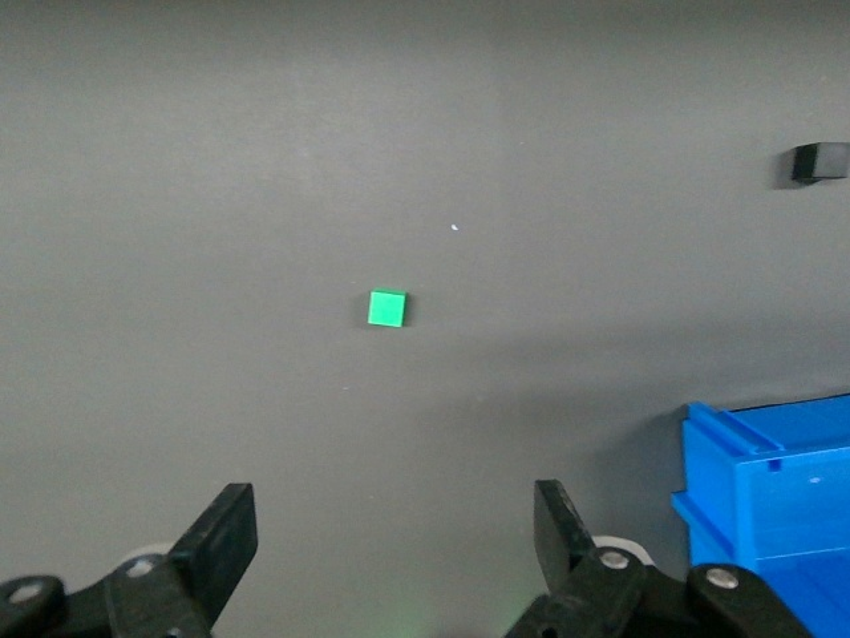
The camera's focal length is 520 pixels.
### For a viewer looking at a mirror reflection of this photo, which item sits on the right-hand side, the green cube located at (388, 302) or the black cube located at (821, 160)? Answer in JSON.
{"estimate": "the green cube"}

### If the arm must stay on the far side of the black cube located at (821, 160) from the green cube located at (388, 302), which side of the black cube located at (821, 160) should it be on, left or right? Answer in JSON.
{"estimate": "right"}

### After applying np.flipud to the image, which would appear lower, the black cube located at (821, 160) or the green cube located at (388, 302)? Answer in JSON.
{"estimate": "the black cube"}

